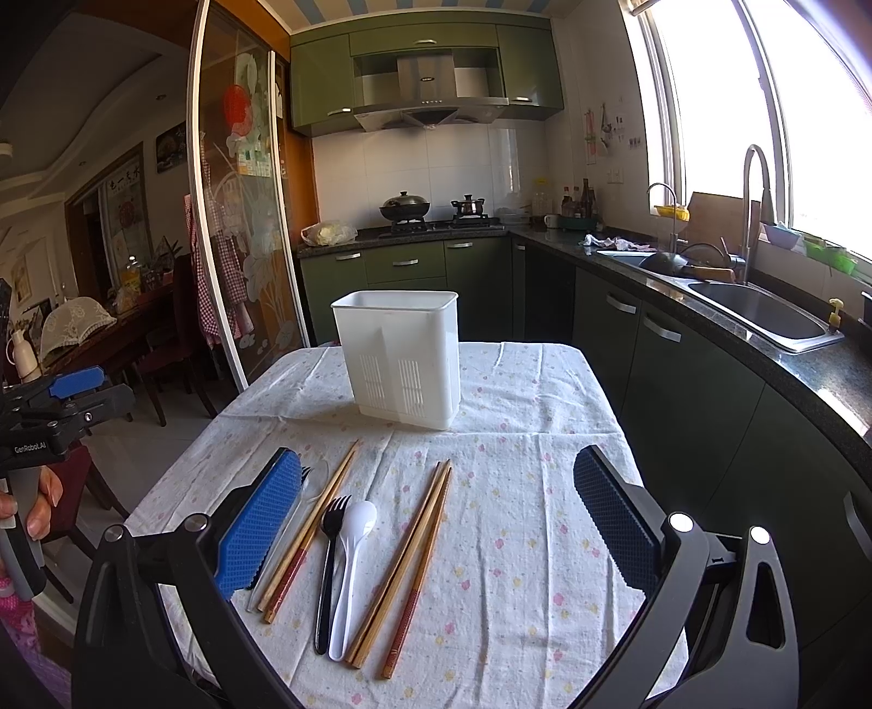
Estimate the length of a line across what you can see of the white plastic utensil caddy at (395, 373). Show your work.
Actual span ≈ 16.3 cm
Edge pixels: (394, 290), (397, 421)
Apparent span = √((397 − 394)² + (421 − 290)²) = 131 px
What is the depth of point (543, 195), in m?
2.156
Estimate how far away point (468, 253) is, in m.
1.876
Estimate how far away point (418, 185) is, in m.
2.177
